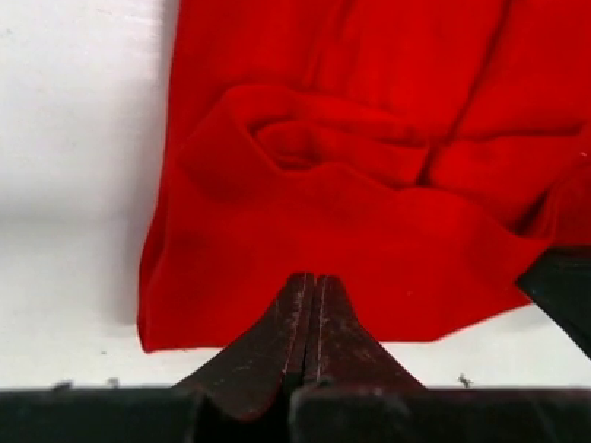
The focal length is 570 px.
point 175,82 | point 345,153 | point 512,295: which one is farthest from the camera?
point 512,295

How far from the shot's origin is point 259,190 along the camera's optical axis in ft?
0.567

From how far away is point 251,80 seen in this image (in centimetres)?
16.6

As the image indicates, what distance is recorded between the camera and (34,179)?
15.8cm

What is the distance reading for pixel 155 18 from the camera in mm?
154

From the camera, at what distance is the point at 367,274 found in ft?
0.679

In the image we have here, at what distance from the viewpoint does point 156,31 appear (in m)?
0.155

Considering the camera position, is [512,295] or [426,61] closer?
[426,61]

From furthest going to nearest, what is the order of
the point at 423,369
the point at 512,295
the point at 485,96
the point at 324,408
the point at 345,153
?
1. the point at 423,369
2. the point at 512,295
3. the point at 485,96
4. the point at 345,153
5. the point at 324,408

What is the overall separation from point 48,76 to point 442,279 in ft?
0.494

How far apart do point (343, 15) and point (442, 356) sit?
0.537 ft

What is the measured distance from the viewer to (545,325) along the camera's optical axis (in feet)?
0.944

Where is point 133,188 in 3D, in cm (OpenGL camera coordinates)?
(-4.7, 1.0, -17.0)

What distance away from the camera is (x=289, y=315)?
0.363 ft

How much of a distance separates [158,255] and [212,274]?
0.058 feet

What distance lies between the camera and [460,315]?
231mm

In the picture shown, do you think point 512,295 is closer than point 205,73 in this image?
No

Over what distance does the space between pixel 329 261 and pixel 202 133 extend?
0.065m

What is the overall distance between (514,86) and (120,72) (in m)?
0.138

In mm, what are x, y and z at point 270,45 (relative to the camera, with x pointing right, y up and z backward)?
(-7, 50, -164)

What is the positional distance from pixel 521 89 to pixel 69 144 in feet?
0.514

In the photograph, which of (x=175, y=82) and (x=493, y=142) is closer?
(x=175, y=82)

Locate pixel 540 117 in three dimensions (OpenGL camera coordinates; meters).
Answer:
(0.096, 0.041, -0.217)
